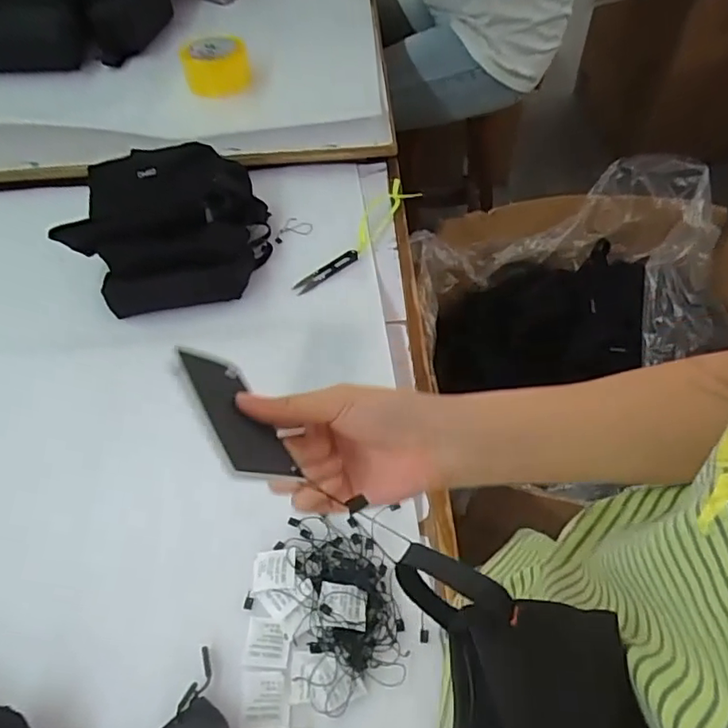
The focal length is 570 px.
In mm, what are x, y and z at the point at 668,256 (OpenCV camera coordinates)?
(579, -204, 1091)

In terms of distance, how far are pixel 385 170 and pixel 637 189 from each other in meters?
0.540

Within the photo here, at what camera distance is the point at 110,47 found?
1.091 meters

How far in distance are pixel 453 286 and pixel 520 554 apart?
0.785 metres

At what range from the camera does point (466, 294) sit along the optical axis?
46.67 inches

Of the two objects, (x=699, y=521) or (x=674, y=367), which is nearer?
(x=699, y=521)

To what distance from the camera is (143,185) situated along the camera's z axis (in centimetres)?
74.2

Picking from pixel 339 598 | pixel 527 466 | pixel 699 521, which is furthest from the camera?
pixel 339 598

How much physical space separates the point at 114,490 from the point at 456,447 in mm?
428

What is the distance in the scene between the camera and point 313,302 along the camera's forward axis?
29.35 inches

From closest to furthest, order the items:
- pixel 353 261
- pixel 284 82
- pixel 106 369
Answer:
1. pixel 106 369
2. pixel 353 261
3. pixel 284 82

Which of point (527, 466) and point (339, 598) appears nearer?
point (527, 466)

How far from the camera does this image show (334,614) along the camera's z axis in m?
0.498

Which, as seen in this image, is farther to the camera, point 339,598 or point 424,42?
point 424,42

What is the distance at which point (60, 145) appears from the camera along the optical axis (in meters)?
0.864

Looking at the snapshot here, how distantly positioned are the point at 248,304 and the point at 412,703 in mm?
488

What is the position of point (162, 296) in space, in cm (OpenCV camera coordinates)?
(-25.7, -8.6, 73.2)

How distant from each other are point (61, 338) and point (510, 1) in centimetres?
110.9

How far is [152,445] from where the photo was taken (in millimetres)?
624

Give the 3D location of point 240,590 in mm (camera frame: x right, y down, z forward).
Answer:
(-115, 211, 533)

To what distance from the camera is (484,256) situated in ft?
3.883

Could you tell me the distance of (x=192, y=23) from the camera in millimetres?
1184
